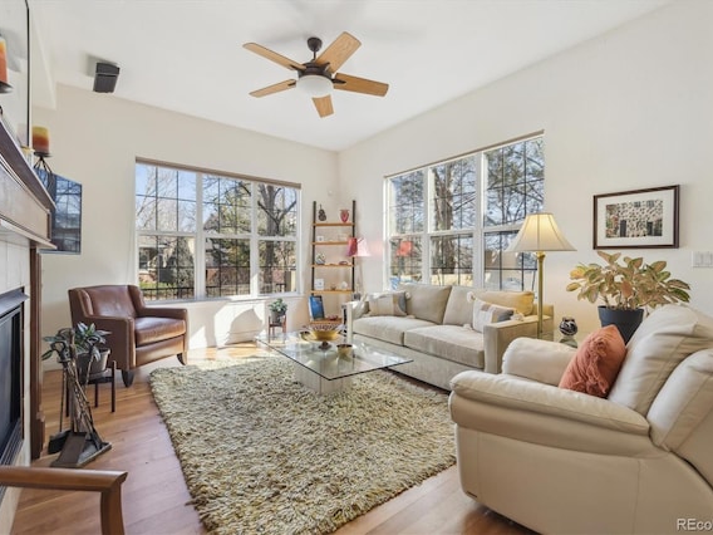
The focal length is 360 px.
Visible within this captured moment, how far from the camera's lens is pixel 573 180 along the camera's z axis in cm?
302

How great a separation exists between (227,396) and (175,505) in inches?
46.7

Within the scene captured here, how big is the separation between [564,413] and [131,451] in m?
2.23

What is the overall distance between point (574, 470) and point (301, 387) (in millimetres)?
2093

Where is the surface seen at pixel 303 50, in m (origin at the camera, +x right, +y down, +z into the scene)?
(-0.45, -1.82, 3.03)

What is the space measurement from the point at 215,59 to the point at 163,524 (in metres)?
3.33

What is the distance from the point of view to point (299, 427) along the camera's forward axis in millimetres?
2264

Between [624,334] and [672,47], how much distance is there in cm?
200

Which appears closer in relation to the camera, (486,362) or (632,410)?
(632,410)

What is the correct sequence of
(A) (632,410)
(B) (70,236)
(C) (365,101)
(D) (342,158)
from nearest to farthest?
(A) (632,410) → (B) (70,236) → (C) (365,101) → (D) (342,158)

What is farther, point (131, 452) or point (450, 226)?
point (450, 226)

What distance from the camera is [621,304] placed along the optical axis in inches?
94.5

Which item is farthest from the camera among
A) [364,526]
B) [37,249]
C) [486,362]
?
[486,362]

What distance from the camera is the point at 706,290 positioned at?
235cm

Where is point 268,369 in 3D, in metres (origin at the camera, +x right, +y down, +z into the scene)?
(-0.84, 0.97, 3.43)

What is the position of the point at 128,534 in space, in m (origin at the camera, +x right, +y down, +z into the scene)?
(-0.91, 1.06, 1.43)

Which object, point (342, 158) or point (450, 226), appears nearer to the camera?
point (450, 226)

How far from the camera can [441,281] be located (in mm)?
4312

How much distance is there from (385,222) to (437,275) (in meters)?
1.12

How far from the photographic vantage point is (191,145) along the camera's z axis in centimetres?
438

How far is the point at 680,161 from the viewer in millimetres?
2449

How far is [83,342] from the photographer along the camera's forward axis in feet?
7.07

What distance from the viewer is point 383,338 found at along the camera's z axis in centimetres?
356
